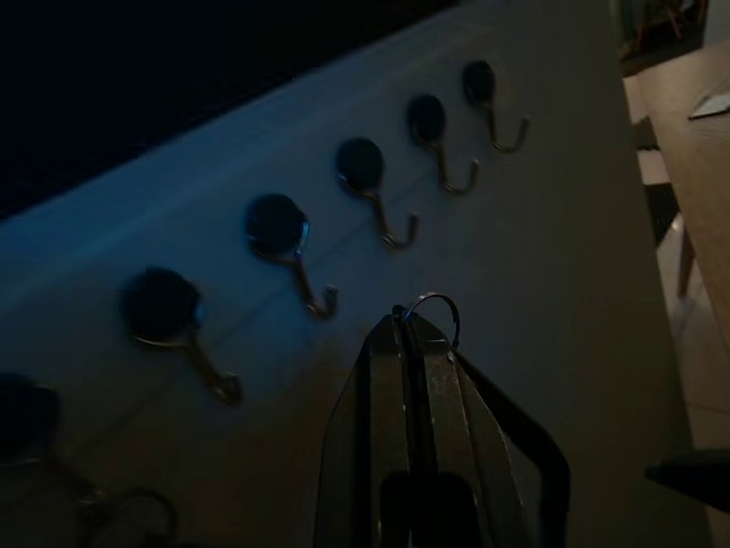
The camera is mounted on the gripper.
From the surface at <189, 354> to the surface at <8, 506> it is 5.0cm.
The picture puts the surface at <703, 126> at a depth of 69.8cm.
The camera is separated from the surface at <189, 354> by 12.4cm.
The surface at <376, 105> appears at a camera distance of 17.1cm.
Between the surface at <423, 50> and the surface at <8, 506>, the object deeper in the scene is the surface at <423, 50>.
